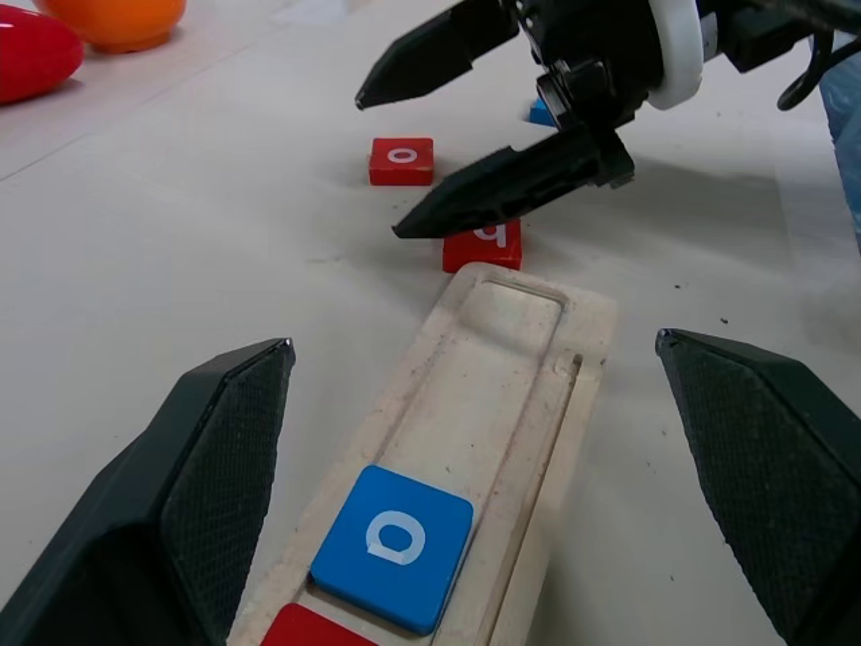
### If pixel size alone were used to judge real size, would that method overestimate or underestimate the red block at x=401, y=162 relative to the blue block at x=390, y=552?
Underestimate

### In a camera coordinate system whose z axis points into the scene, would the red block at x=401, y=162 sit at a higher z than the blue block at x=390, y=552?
Yes

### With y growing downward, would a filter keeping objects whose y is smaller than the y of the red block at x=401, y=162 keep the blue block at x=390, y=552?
No

